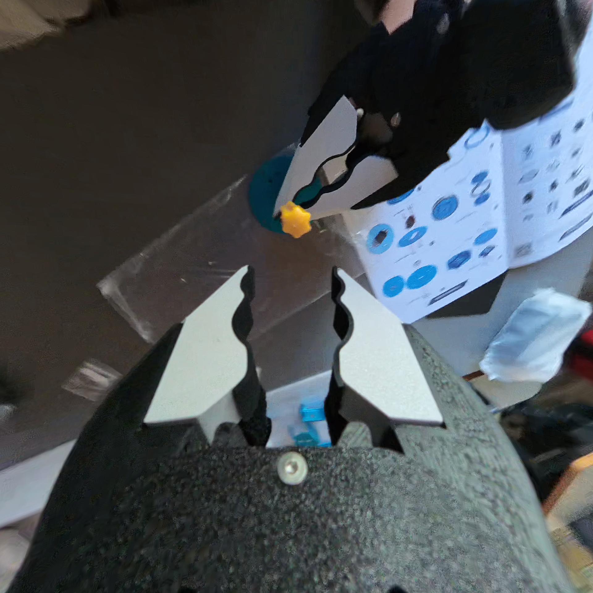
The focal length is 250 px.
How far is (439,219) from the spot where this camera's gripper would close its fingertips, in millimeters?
277

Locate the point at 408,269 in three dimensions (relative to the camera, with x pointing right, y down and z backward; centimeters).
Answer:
(16.2, -3.9, -35.9)

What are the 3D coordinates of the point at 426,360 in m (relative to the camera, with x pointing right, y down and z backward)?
(0.041, 0.020, -0.078)

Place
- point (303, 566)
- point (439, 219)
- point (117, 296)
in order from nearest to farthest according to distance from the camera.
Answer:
point (303, 566), point (117, 296), point (439, 219)

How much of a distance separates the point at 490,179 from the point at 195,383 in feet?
1.352

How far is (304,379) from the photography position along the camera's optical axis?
40.9cm

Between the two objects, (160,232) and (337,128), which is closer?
(337,128)

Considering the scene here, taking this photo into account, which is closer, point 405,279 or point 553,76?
point 553,76

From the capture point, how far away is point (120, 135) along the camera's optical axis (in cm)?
22.2

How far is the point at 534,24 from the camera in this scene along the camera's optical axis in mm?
73

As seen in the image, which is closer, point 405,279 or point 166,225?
point 166,225

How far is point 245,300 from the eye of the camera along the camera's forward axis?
105 millimetres

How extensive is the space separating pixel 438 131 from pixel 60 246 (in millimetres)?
341

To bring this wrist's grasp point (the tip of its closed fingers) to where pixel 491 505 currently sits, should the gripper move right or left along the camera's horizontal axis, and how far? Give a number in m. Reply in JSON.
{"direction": "right", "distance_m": 0.038}

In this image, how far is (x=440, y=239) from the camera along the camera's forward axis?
1.138 ft

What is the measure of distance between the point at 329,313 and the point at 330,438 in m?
0.285

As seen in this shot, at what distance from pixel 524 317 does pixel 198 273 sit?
1.758 ft

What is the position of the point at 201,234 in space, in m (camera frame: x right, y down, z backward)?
(-0.105, -0.069, -0.274)

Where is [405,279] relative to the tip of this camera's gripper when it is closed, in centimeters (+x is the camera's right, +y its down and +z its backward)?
(16.1, -0.9, -21.4)

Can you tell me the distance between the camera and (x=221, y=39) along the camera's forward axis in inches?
8.24

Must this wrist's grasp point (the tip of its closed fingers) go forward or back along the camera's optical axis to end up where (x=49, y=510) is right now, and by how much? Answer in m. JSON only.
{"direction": "back", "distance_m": 0.105}

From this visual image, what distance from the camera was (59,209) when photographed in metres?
0.235

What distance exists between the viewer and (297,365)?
0.393 meters

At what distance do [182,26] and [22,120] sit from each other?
15.2 cm

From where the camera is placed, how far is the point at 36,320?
0.896 ft

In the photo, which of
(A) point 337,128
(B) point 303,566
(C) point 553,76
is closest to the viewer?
(B) point 303,566

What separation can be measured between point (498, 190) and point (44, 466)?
70.8 cm
